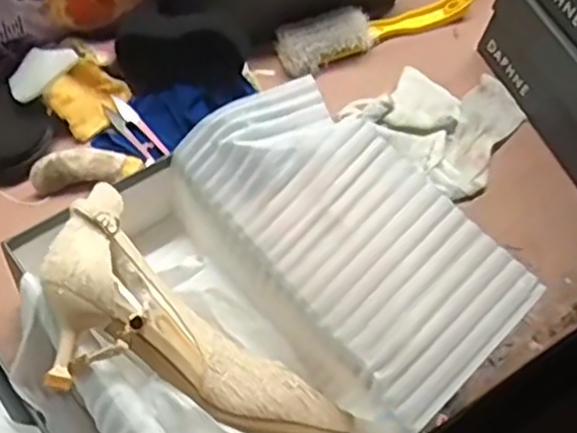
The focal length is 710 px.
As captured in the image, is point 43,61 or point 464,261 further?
point 43,61

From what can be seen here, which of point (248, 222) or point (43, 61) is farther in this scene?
point (43, 61)

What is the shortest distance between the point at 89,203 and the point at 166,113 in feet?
0.672

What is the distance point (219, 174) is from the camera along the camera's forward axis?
0.536 m

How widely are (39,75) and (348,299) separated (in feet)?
1.137

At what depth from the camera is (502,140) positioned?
0.714 m

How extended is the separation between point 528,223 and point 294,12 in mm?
307

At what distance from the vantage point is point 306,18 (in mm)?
729

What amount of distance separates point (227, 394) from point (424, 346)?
0.138 m

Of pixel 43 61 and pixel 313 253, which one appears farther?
pixel 43 61

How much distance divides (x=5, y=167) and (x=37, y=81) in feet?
0.271

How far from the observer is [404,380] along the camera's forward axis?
0.471 metres

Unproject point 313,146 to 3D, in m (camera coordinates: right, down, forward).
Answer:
(0.017, -0.051, 0.528)

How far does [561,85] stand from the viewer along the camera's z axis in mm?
683

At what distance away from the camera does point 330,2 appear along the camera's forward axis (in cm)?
73.3

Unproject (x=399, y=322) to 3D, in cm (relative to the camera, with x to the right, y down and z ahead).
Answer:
(7.6, 7.3, 49.4)

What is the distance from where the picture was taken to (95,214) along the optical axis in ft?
1.545

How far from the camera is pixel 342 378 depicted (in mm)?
511

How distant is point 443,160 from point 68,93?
36.4 cm

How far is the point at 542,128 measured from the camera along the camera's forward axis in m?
0.724

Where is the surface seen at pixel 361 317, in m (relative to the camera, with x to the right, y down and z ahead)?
(0.049, 0.070, 0.496)
